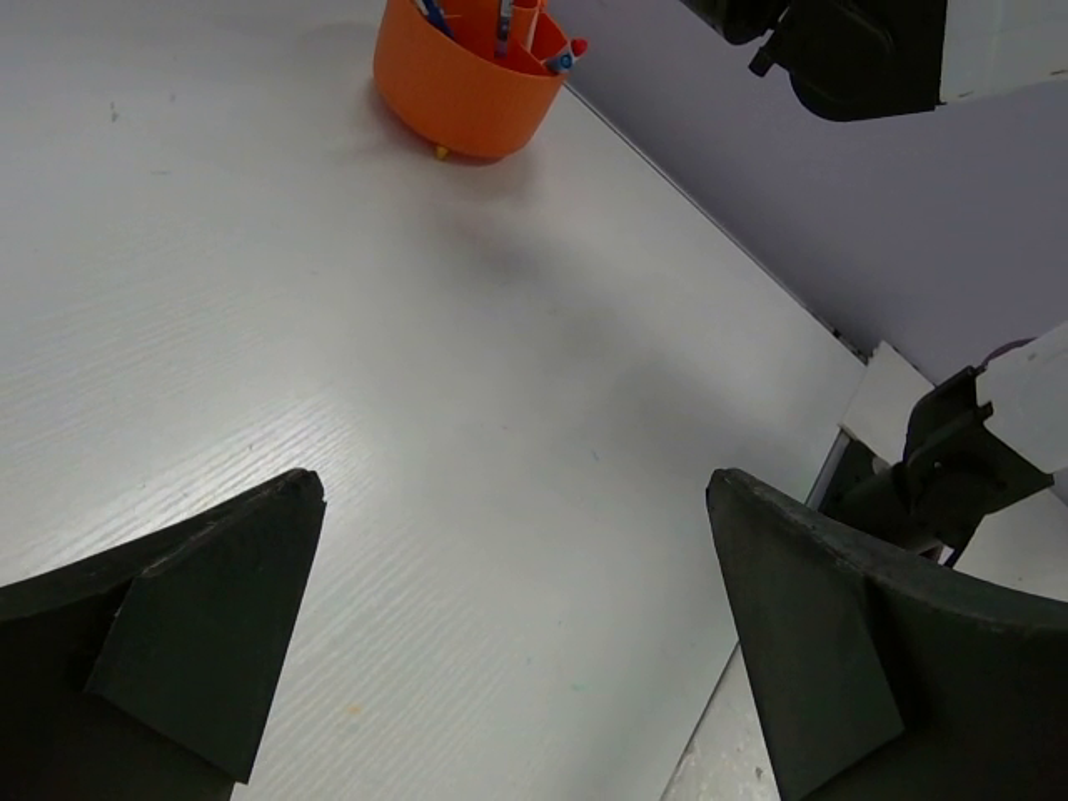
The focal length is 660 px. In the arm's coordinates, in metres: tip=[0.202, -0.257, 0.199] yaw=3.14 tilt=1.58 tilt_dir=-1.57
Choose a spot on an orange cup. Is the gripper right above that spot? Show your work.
Orange cup: at (479, 104)
Spot straight below the gripper: (340, 697)
Gap right in the image ≈ 0.013 m
Gap up in the image ≈ 0.403 m
Image right, in the arm's axes = (cos(yaw), sin(yaw)) = (cos(3.14), sin(3.14)) = (-1.000, 0.002)
Image up, in the arm's axes = (-sin(yaw), cos(yaw)) = (-0.002, -1.000)
Move = gap right · image right + gap up · image up = 0.013 · (-1.000, 0.002) + 0.403 · (-0.002, -1.000) = (-0.014, -0.403) m
Target = tip + move = (0.202, -0.257) + (-0.014, -0.403) = (0.188, -0.660) m
Length of the move = √((-0.014)² + (-0.403)²) = 0.403 m
Lined up (within 0.02 m)? 0.403 ≥ 0.02, so no
